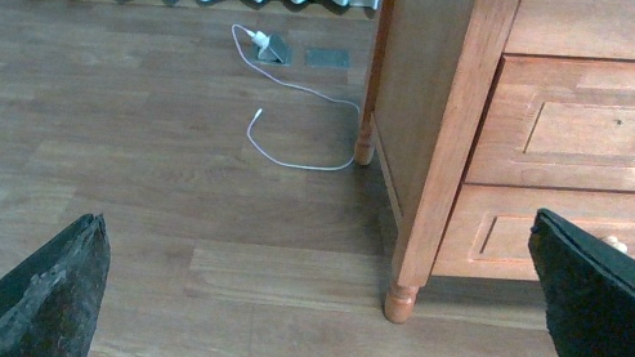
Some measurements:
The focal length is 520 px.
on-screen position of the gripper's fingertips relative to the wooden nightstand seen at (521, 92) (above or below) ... below
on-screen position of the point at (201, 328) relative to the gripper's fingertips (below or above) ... below
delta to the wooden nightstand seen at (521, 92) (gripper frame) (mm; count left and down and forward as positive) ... (-235, 137, 356)
